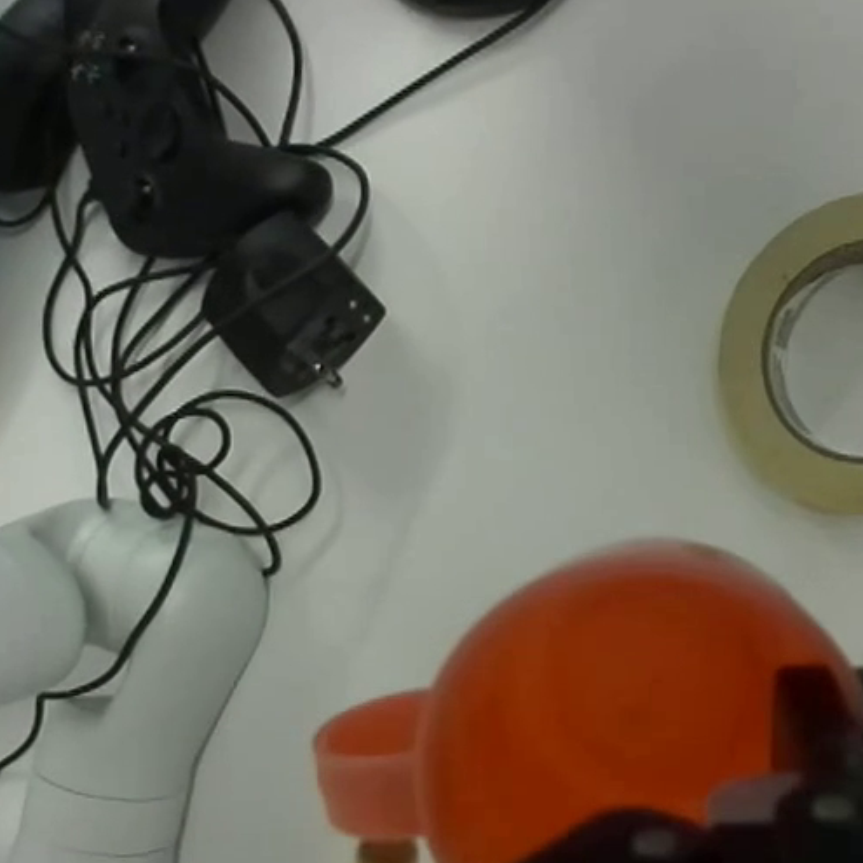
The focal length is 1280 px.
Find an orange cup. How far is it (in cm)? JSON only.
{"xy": [591, 713], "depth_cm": 17.1}
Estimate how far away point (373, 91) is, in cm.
57.6
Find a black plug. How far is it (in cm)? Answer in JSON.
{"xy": [312, 318], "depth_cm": 53.2}
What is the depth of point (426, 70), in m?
0.565
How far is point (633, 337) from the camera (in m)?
0.522
